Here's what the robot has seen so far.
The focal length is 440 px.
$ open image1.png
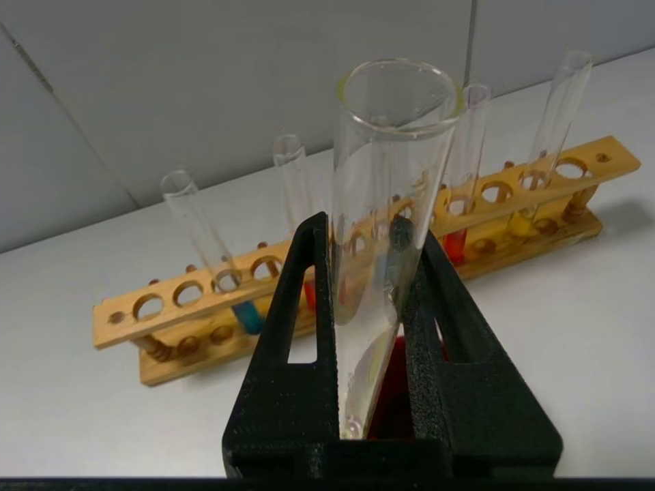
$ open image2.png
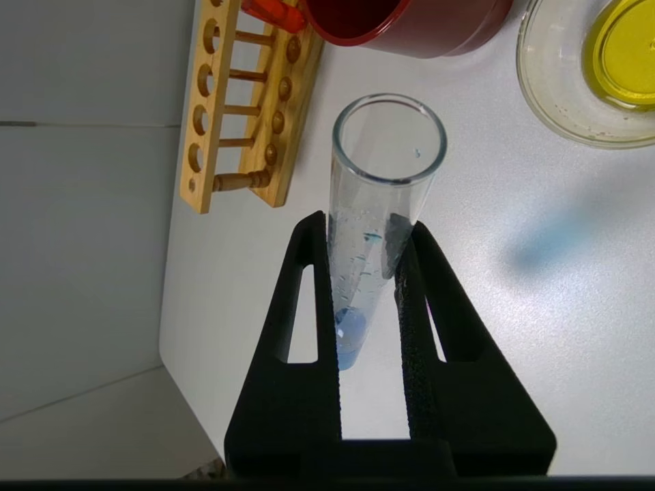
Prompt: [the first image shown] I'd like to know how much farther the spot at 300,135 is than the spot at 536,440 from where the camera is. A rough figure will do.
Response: Around 17 inches

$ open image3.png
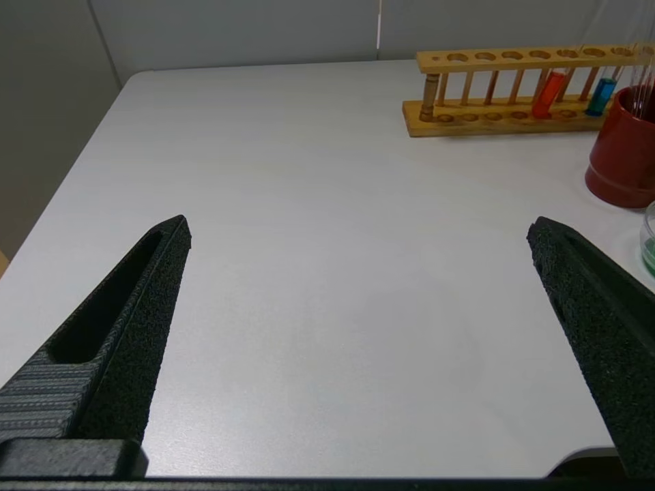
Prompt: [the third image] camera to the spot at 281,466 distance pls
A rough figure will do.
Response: Around 11 inches

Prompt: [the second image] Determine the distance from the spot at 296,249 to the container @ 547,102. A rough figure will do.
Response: Around 6 inches

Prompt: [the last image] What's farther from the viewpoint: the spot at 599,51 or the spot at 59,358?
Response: The spot at 599,51

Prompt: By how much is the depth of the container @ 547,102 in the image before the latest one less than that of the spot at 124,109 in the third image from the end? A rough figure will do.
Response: 9 inches

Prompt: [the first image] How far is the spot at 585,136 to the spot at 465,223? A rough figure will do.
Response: Around 10 inches

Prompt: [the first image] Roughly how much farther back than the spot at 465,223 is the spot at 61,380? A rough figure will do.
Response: Around 3 inches

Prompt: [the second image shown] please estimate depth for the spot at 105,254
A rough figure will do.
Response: Around 23 inches

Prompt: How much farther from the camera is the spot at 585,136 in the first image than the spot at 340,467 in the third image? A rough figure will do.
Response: 8 inches

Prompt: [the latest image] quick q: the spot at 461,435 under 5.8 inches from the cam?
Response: No

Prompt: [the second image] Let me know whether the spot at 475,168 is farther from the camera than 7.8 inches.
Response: Yes

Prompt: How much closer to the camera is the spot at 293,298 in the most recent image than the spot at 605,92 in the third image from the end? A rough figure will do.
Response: 6 inches

